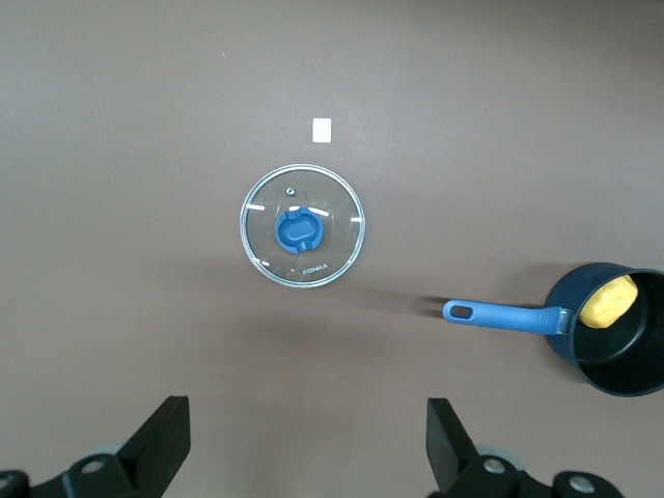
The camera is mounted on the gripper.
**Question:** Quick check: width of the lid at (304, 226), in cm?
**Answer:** 17.0 centimetres

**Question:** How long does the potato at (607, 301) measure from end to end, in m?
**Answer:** 0.082 metres

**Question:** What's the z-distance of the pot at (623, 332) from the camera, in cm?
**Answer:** 57.8 centimetres

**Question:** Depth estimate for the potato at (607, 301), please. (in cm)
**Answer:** 52.7 centimetres

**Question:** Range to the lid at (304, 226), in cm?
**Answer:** 51.7 centimetres

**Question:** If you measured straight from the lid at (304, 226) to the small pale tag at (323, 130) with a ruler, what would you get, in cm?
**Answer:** 13.5 centimetres

